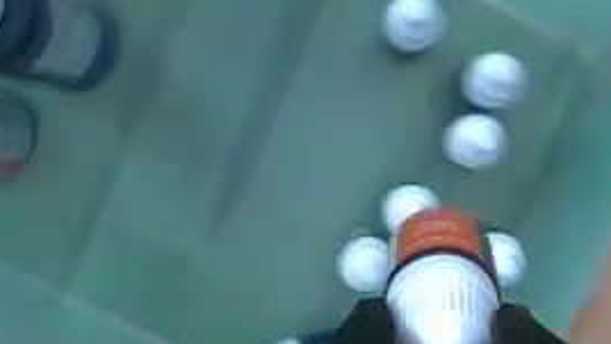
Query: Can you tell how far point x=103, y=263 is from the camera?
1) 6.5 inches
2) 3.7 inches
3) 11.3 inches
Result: 3
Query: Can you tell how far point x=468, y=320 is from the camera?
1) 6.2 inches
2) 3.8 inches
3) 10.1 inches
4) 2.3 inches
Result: 2
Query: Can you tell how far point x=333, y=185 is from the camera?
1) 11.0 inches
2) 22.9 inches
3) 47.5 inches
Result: 1
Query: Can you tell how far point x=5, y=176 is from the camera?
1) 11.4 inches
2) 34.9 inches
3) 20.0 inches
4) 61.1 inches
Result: 1
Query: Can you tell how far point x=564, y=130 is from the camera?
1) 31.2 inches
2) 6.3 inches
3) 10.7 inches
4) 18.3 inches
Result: 3
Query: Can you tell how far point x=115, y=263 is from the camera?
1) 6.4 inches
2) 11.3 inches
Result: 2
